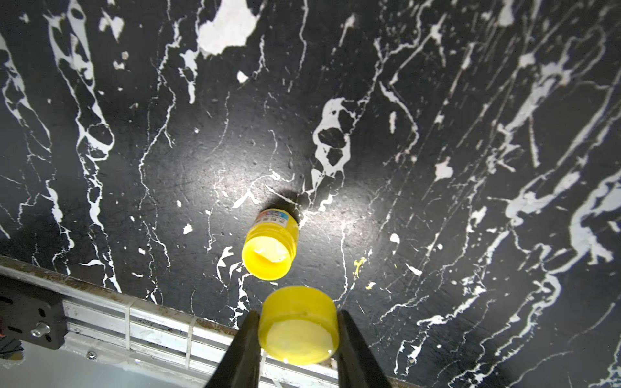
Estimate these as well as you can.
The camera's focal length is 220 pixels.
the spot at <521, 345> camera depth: 17.8 cm
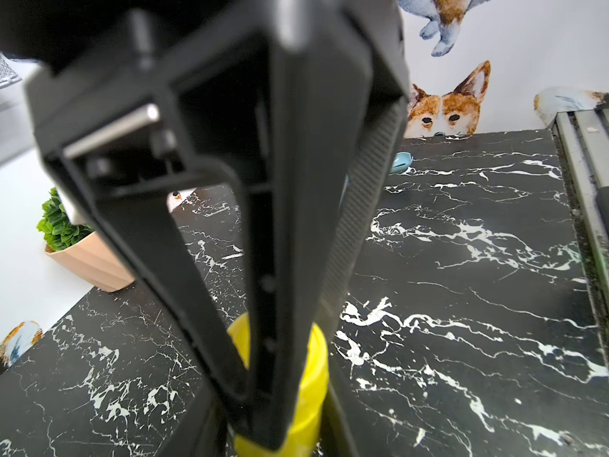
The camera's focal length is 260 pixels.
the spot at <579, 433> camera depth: 20.6 cm
